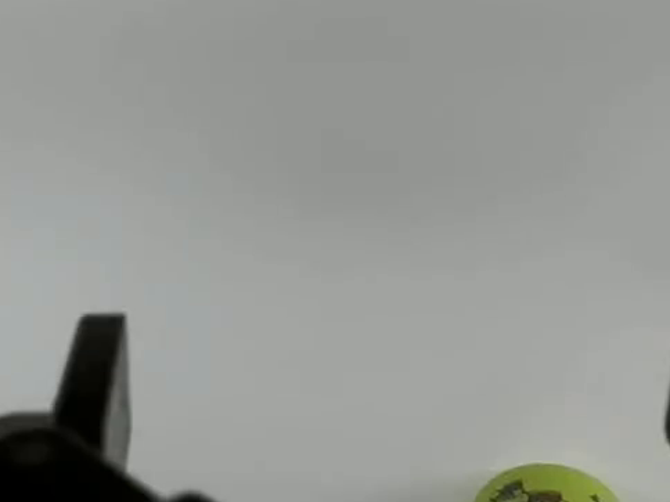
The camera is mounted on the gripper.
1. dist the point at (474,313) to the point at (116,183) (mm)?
The Euclidean distance from the point at (474,313) to the point at (116,183) measures 201 mm.
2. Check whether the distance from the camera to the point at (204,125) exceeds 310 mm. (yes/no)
Yes.
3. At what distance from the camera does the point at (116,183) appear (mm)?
From the lens, the point at (116,183) is about 539 mm away.
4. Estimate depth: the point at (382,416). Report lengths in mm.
From the viewpoint of this photo, the point at (382,416) is 570 mm away.
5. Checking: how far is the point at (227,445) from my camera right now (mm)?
The point at (227,445) is at a depth of 593 mm.
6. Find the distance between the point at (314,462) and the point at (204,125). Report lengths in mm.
The point at (314,462) and the point at (204,125) are 207 mm apart.
